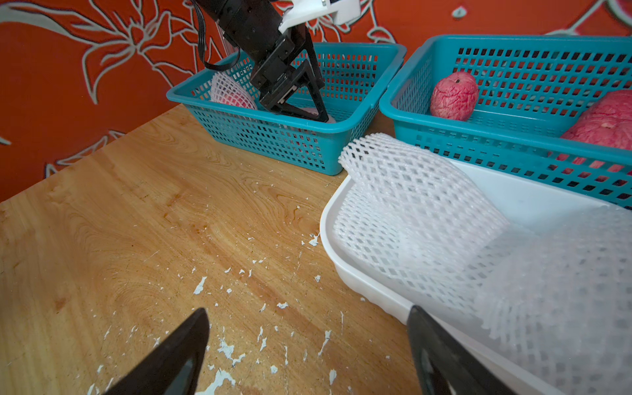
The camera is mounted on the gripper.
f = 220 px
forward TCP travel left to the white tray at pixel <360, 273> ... 6.5 cm
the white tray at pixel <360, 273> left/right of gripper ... right
